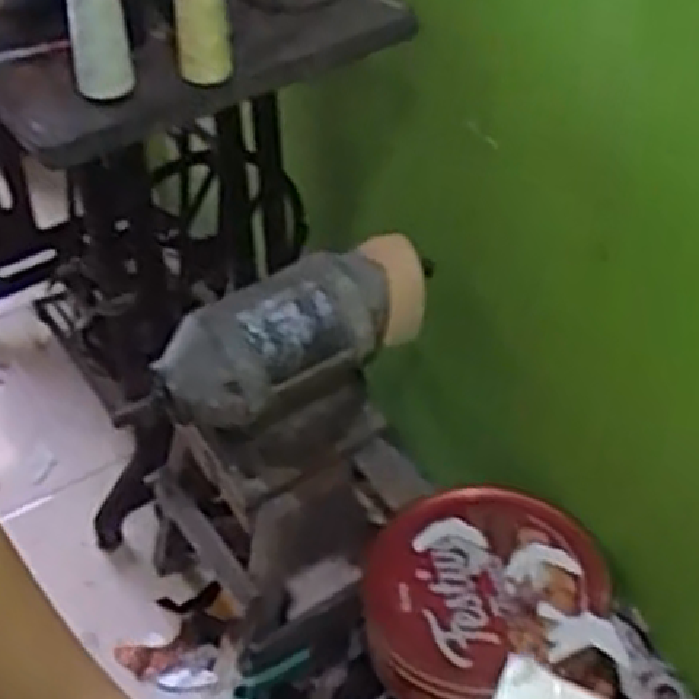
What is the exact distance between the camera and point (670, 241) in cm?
102.5

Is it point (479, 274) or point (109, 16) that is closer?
point (109, 16)

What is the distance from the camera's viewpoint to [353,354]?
1.121 meters

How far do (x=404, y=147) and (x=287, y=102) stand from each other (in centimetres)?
15.1

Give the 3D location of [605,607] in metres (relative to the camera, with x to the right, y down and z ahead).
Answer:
(0.263, 0.267, 1.215)

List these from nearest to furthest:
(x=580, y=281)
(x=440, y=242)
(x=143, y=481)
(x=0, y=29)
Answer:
(x=0, y=29) → (x=580, y=281) → (x=440, y=242) → (x=143, y=481)

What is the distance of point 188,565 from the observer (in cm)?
149.7

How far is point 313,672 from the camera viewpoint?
1352mm

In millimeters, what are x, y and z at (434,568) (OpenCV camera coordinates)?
(93, 239, 1274)

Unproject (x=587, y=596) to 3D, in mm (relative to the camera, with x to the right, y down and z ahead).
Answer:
(249, 258, 1231)

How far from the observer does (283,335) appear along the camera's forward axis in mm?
1096

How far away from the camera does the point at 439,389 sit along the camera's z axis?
1.404 metres

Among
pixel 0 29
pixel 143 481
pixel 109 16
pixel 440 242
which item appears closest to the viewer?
pixel 109 16

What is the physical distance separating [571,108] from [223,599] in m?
0.793

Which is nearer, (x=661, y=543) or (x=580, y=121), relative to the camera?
(x=580, y=121)

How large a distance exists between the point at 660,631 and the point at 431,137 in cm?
57.4

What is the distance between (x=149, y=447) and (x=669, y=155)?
78.8cm

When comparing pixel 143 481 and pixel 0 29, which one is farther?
pixel 143 481

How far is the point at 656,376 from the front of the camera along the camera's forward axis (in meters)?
1.138

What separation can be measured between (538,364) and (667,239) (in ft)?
0.886

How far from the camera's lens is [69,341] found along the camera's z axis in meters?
1.734

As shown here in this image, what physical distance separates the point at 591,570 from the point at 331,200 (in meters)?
0.515

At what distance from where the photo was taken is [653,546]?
123.4 centimetres
